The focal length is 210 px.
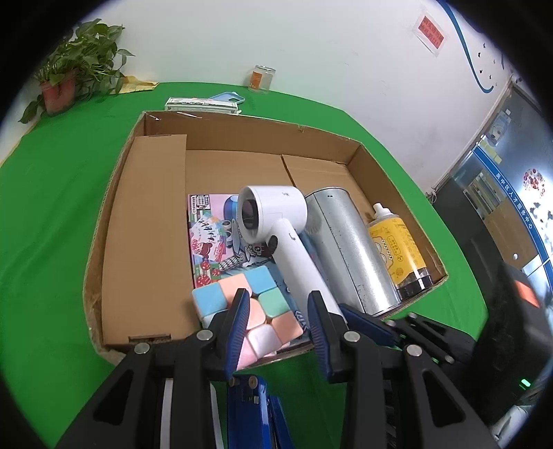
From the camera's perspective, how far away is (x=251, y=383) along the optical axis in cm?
14.2

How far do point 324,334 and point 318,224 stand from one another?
6.41 inches

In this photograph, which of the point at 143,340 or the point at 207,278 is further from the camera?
the point at 207,278

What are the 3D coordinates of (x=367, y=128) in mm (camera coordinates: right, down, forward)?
(535, -652, 1057)

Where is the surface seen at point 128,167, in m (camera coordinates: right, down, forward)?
(-0.164, -0.078, 0.183)

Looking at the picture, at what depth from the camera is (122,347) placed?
103 millimetres

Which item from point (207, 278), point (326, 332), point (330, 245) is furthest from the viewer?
point (330, 245)

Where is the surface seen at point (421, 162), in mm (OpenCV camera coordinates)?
(1263, -664, 1470)

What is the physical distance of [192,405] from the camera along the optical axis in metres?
0.042

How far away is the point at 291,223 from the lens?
192 mm

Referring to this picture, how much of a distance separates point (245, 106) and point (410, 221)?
1.769ft

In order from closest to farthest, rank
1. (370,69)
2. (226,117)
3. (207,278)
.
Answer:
(207,278)
(226,117)
(370,69)

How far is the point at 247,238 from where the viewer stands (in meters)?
0.200

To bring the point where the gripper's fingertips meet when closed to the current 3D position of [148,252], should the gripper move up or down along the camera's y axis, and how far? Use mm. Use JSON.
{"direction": "up", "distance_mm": 24}

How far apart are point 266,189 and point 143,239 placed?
0.116 meters

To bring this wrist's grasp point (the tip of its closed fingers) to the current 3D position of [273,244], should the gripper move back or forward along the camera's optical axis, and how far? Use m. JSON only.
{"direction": "forward", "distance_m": 0.048}

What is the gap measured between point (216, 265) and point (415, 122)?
1.567 meters

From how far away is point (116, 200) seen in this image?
0.514 ft

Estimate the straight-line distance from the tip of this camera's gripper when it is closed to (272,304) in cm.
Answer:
0.9

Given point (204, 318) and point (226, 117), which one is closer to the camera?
point (204, 318)

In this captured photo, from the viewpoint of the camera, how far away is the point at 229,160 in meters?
0.350

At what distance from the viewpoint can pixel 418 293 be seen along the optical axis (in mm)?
209

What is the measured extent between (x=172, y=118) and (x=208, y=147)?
0.089 meters

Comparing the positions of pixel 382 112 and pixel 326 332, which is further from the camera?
pixel 382 112

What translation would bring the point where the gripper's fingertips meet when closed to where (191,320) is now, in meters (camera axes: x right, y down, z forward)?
(-0.060, 0.022, 0.002)

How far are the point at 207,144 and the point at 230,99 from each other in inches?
12.52

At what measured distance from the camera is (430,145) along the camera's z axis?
130.3 cm
